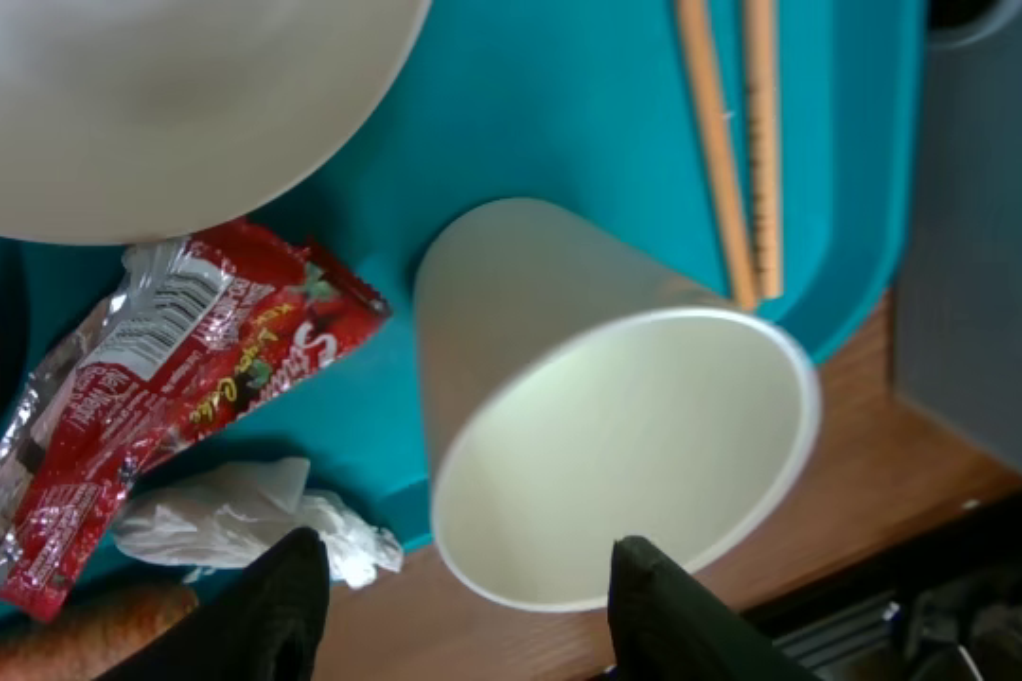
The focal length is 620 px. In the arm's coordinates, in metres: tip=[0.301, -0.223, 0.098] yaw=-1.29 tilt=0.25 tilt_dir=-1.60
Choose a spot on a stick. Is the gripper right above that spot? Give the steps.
Stick: at (693, 65)
Spot straight below the gripper: (444, 486)
Gap right in the picture ≈ 0.085 m
Gap up in the picture ≈ 0.059 m
Picture right, in the arm's axes = (cos(yaw), sin(yaw)) = (cos(-1.29), sin(-1.29)) = (0.277, -0.961)
Picture up, in the arm's axes = (-sin(yaw), cos(yaw)) = (0.961, 0.277)
Move = gap right * picture right + gap up * picture up = 0.085 * (0.277, -0.961) + 0.059 * (0.961, 0.277) = (0.080, -0.065) m
Goal = tip + move = (0.301, -0.223) + (0.080, -0.065) = (0.381, -0.288) m
Length of the move = sqrt(0.080^2 + (-0.065)^2) = 0.103 m
Lined up (within 0.02 m)? 0.103 >= 0.02, so no
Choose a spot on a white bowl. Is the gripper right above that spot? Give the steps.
White bowl: at (84, 122)
Spot straight below the gripper: (444, 486)
Gap right in the picture ≈ -0.062 m
Gap up in the picture ≈ 0.052 m
Picture right, in the arm's axes = (cos(yaw), sin(yaw)) = (cos(-1.29), sin(-1.29)) = (0.277, -0.961)
Picture up, in the arm's axes = (-sin(yaw), cos(yaw)) = (0.961, 0.277)
Move = gap right * picture right + gap up * picture up = -0.062 * (0.277, -0.961) + 0.052 * (0.961, 0.277) = (0.033, 0.074) m
Goal = tip + move = (0.301, -0.223) + (0.033, 0.074) = (0.334, -0.149) m
Length of the move = sqrt(0.033^2 + 0.074^2) = 0.081 m
Lined up (within 0.02 m)? 0.081 >= 0.02, so no
